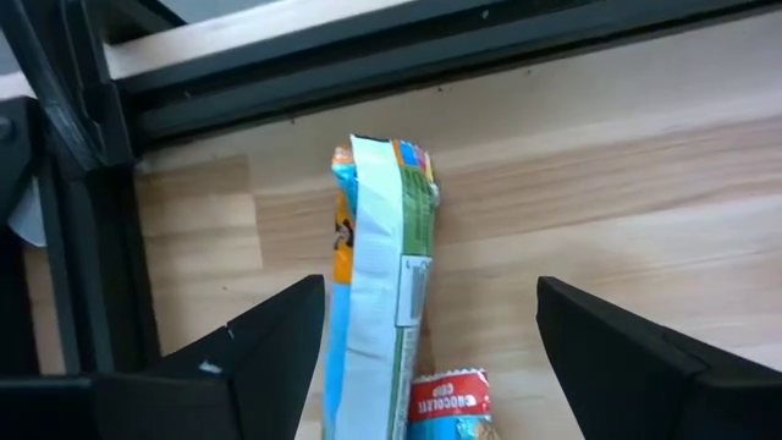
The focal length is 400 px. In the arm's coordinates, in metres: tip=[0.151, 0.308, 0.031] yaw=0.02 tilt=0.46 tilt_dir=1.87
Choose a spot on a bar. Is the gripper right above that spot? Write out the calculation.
Bar: at (380, 287)
Spot straight below the gripper: (434, 286)
Gap right in the image ≈ -0.013 m
Gap up in the image ≈ 0.001 m
Image right, in the arm's axes = (cos(yaw), sin(yaw)) = (cos(0.02), sin(0.02)) = (1.000, 0.020)
Image up, in the arm's axes = (-sin(yaw), cos(yaw)) = (-0.020, 1.000)
Move = gap right × image right + gap up × image up = -0.013 × (1.000, 0.020) + 0.001 × (-0.020, 1.000) = (-0.013, 0.001) m
Goal = tip + move = (0.151, 0.308) + (-0.013, 0.001) = (0.138, 0.309) m
Length of the move = √((-0.013)² + 0.001²) = 0.013 m
Lined up (within 0.02 m)? 0.013 < 0.02, so yes
